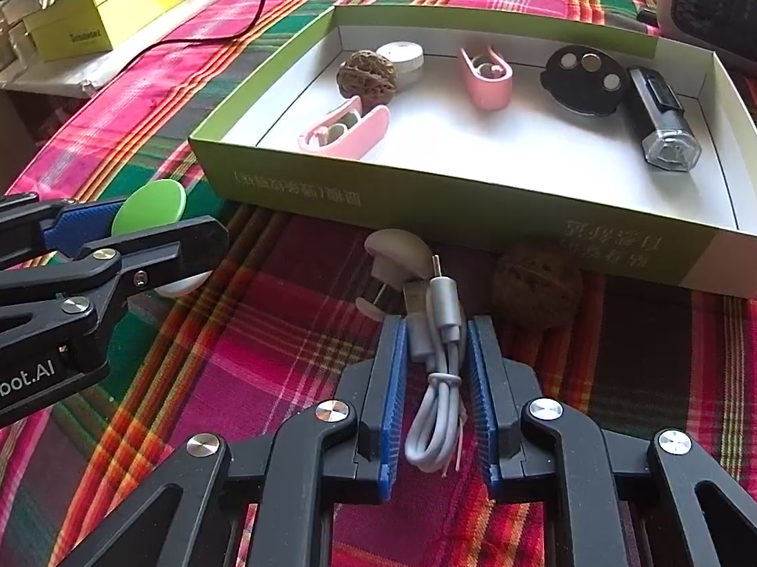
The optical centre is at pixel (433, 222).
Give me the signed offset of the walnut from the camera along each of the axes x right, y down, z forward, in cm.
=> (3.1, 1.9, 12.3)
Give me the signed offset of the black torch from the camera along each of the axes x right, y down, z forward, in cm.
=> (10.7, -4.8, 17.2)
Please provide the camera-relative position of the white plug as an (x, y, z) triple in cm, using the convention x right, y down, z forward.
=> (-1.1, 0.9, 13.3)
